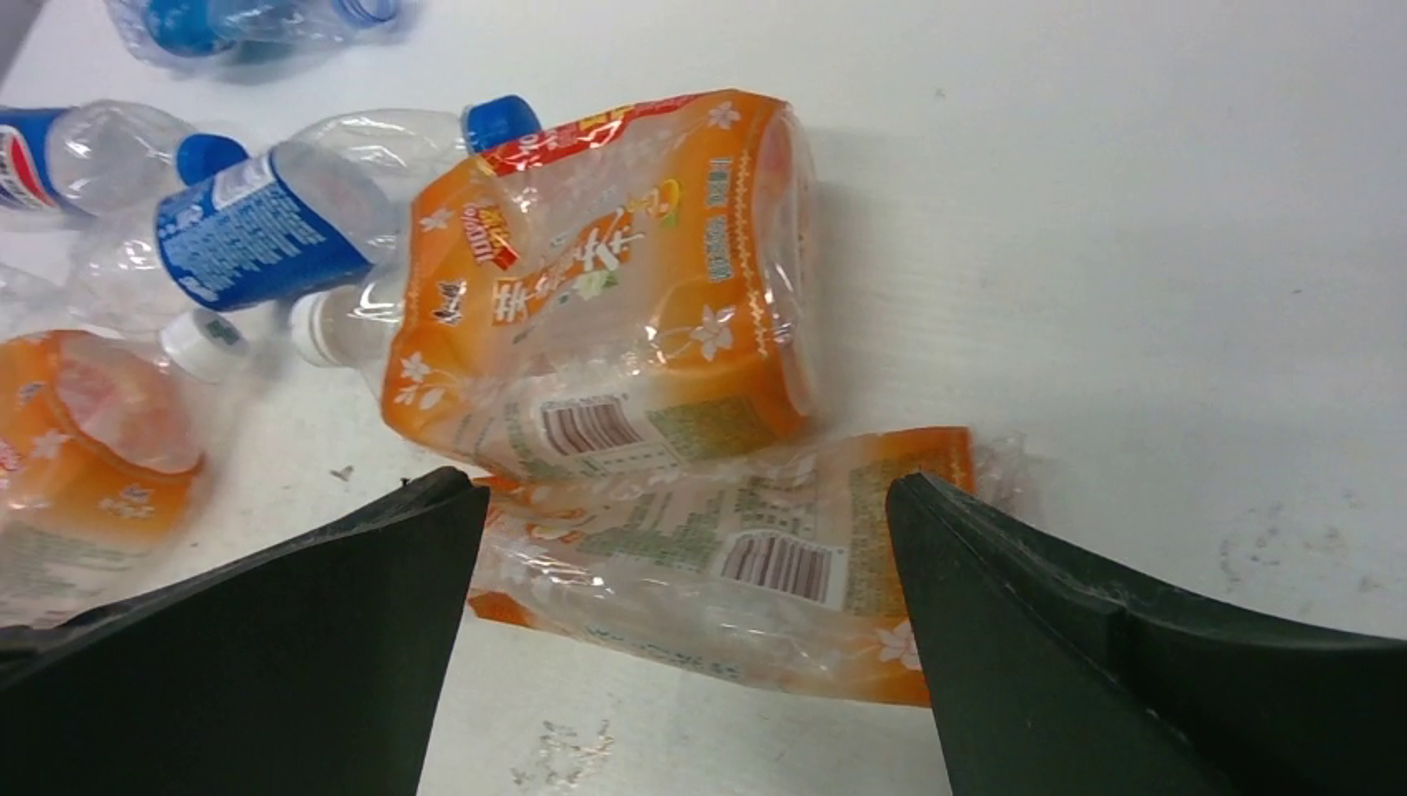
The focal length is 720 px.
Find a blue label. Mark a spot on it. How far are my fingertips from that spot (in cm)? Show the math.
Where the fingertips would meet: pixel (683, 485), depth ≈ 14.9 cm
Blue label: pixel (251, 249), depth ≈ 29.1 cm
Ahead = object depth - fingertip depth = 29.1 - 14.9 = 14.2 cm
Right of the fingertips ≈ -17.9 cm
Down from the fingertips ≈ -7.8 cm
Total distance = sqrt(ahead^2 + right^2 + down^2) = sqrt(14.2^2 + (-17.9)^2 + (-7.8)^2) = 24.1 cm
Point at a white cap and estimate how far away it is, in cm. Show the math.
Pixel: (203, 340)
Opposite edges: (182, 367), (227, 322)
Apparent span = sqrt((227 - 182)^2 + (367 - 322)^2) = 64 px
Actual span ≈ 2.5 cm
Distance from the camera = focal length * actual span / apparent span = 720 * 2.5 / 64 = 28.1 cm
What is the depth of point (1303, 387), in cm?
19.4
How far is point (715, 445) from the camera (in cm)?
21.0
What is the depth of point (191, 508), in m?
0.323
